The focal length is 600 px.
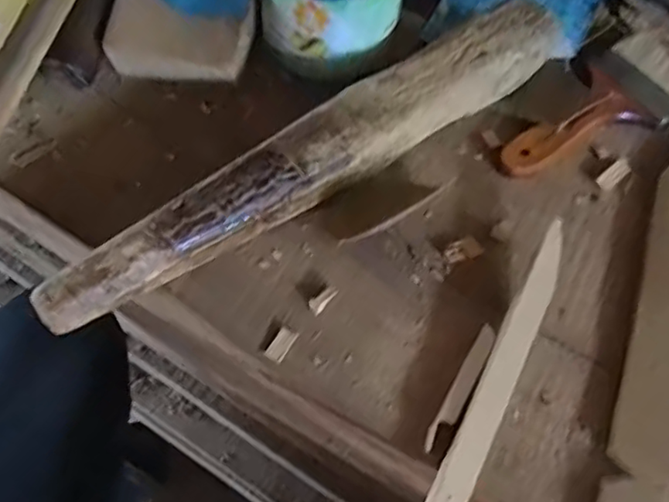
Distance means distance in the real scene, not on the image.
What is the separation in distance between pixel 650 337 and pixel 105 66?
0.405 meters

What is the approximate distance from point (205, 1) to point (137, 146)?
10.8 cm

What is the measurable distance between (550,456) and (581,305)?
0.321ft

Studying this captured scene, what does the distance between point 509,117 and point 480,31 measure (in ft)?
0.216

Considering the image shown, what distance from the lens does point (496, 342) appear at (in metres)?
0.352

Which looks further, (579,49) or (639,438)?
(579,49)

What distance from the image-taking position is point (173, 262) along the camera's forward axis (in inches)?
13.35

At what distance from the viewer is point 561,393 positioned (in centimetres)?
35.3

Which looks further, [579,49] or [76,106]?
[579,49]

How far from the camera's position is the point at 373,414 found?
0.342 metres

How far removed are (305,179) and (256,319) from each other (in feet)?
0.291

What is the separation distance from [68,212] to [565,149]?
344 millimetres

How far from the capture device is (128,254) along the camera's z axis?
328mm

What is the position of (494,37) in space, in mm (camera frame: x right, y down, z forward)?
(106, -142, 409)

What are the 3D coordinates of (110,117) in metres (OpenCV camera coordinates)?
(-0.156, -0.092, 0.415)

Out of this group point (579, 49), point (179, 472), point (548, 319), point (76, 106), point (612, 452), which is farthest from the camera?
point (179, 472)

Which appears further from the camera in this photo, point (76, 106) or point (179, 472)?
point (179, 472)

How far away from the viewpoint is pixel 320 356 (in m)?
0.352

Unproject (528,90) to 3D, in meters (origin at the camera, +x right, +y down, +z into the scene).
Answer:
(0.142, -0.117, 0.450)

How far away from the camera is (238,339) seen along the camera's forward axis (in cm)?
35.8

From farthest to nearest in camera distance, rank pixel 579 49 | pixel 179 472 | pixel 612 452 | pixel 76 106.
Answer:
pixel 179 472 > pixel 579 49 > pixel 76 106 > pixel 612 452

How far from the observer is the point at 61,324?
1.043 ft

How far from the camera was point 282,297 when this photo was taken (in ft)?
1.205
